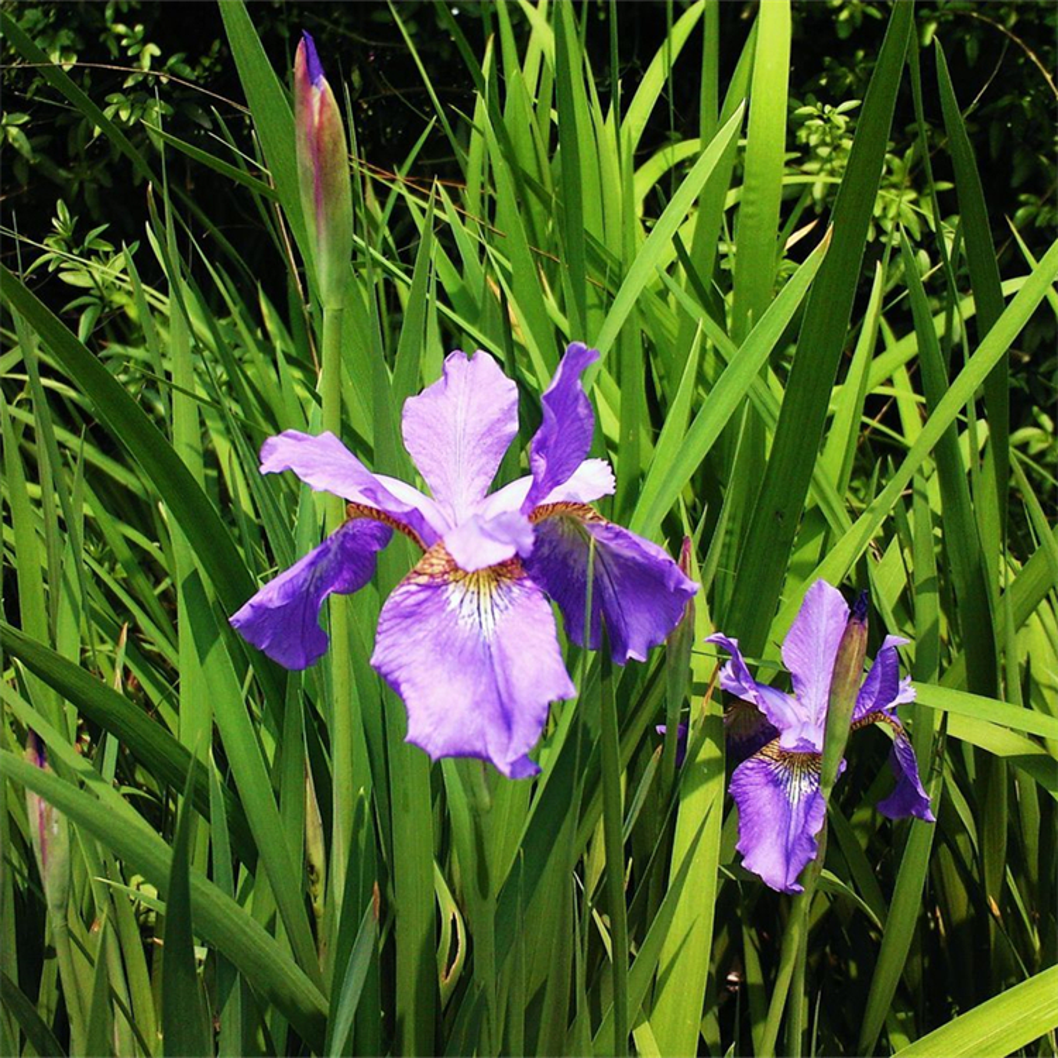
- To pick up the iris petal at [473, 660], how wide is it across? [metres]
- Probably around 0.030 m.
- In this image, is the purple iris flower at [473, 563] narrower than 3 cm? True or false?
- false
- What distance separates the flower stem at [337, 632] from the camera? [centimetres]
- It's about 33.5 cm away.
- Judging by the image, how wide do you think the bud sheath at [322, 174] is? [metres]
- Just about 0.009 m.
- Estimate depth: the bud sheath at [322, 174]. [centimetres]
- About 32.6 cm.
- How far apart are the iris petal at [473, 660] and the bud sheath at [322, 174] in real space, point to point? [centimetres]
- Just about 10.2 cm.
